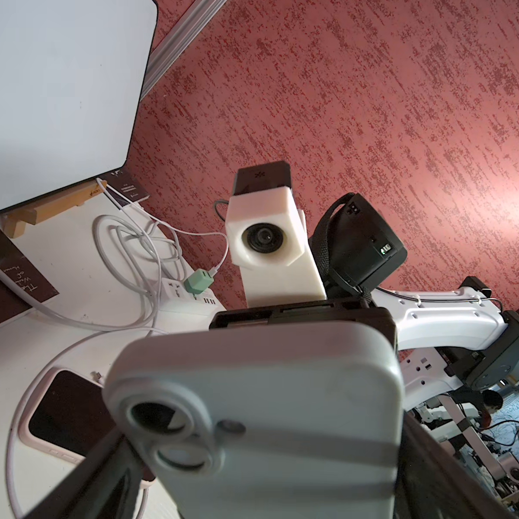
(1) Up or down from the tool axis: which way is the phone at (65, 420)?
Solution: The gripper should go down.
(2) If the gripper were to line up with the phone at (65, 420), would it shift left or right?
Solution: For the phone at (65, 420), it's left.
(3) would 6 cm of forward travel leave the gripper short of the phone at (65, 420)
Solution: Yes
